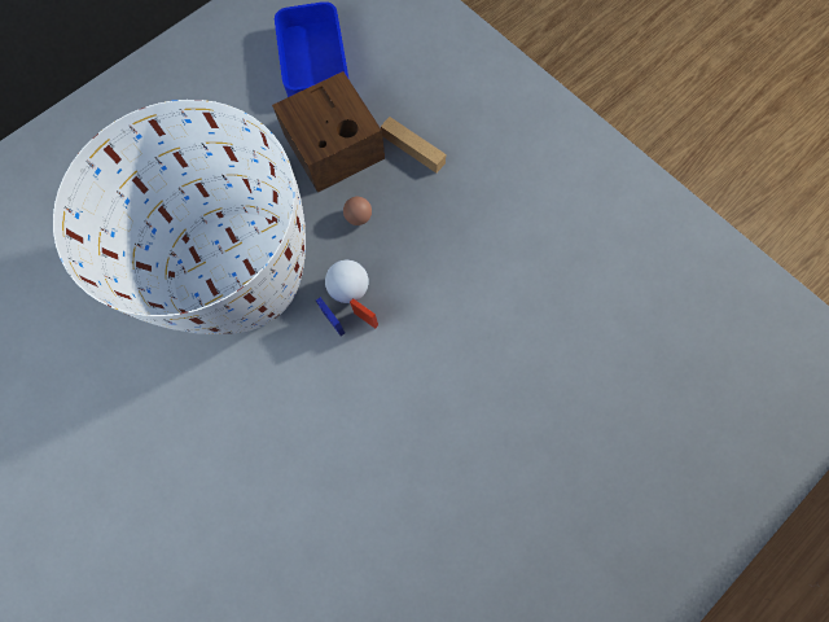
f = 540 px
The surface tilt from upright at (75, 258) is 3°.
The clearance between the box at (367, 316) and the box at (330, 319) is 25 millimeters.
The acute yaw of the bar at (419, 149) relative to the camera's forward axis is 50°.
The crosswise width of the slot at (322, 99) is 20 millimeters.
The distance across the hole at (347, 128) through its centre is 29 millimeters.
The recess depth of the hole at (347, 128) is 28 millimeters.
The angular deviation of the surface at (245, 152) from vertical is 8°.
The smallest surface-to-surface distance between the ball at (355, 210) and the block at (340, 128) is 45 millimeters.
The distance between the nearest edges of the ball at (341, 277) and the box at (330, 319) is 13 millimeters.
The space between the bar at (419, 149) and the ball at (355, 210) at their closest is 104 millimeters.
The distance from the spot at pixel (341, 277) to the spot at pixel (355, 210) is 106 millimeters.
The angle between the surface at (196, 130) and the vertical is 5°.
